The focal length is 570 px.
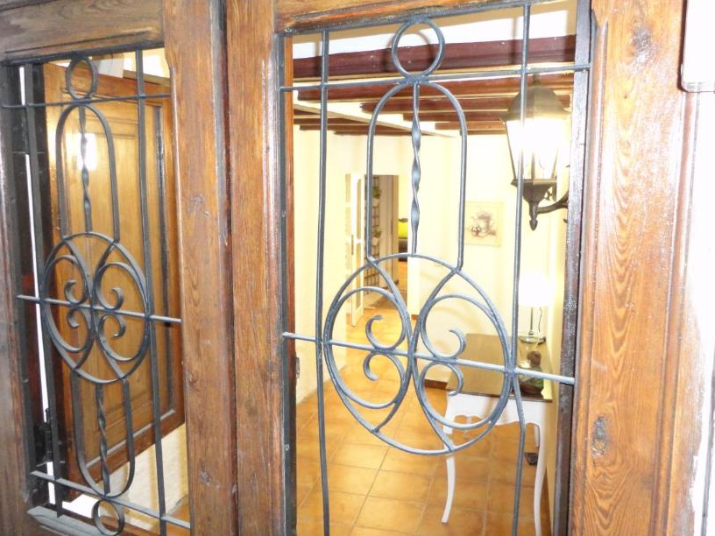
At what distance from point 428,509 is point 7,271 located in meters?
2.91

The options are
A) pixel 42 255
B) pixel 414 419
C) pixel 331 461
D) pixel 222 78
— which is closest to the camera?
pixel 222 78

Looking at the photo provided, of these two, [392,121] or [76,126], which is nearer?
[76,126]

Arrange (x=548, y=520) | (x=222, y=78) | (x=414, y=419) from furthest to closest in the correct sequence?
1. (x=414, y=419)
2. (x=548, y=520)
3. (x=222, y=78)

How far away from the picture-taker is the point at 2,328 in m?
1.40

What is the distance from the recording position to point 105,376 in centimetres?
253

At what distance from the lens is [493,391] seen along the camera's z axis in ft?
9.63

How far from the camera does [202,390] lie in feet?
3.79

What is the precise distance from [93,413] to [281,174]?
1.77 metres

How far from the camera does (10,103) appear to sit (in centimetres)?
133

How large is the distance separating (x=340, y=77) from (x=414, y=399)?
12.0ft

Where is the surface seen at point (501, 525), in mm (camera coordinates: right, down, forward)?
(838, 1500, 3390)

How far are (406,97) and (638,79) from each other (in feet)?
7.89

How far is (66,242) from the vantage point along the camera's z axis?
1289 millimetres

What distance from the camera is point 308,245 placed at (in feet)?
15.5

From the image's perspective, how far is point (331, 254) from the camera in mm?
5544

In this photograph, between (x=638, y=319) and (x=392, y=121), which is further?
(x=392, y=121)

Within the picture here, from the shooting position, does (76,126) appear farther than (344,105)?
No

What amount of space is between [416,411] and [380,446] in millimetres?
864

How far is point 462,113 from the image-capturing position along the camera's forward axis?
91cm

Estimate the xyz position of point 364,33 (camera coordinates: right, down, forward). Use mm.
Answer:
(21, -773, 1876)

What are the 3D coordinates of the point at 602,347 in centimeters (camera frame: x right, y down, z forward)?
(36, 12, 85)

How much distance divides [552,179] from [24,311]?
1.47m
